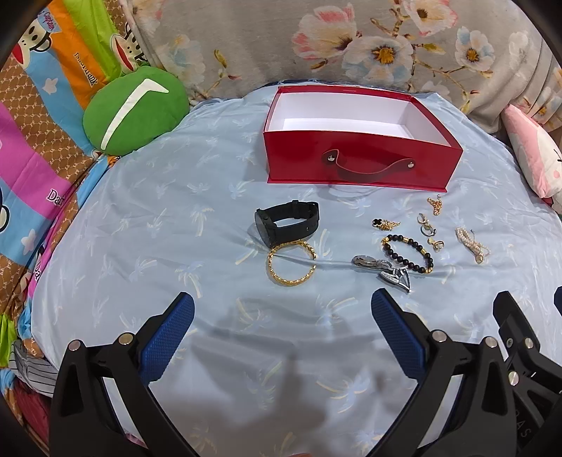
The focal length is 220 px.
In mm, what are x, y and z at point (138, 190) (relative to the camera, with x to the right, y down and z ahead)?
(-306, -81, 386)

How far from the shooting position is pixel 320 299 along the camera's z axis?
225 millimetres

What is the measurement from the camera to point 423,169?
0.941 feet

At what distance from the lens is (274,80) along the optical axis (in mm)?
560

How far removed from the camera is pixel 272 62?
0.500 m

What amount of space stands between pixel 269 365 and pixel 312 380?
1.79 inches

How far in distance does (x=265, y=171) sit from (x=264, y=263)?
0.594 ft

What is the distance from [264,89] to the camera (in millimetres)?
544

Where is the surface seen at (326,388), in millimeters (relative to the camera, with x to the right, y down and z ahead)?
(45, 155, 165)

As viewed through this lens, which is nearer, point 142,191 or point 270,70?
point 142,191

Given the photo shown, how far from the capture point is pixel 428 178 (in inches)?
11.79

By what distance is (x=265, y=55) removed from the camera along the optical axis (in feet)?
1.560

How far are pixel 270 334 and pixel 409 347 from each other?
0.167m

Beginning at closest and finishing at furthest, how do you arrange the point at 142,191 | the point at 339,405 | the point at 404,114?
the point at 339,405, the point at 142,191, the point at 404,114

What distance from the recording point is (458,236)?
0.247m

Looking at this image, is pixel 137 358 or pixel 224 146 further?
pixel 224 146

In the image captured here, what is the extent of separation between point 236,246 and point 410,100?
1.680 ft

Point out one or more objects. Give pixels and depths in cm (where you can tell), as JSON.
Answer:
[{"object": "gold bangle", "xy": [291, 265]}, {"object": "black watch", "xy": [286, 225]}, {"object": "pale blue bed sheet", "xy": [158, 218], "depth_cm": 32.7}, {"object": "pearl bracelet", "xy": [472, 243]}, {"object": "silver watch", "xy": [385, 272], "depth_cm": 23.1}, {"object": "black bead bracelet", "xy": [407, 251]}]
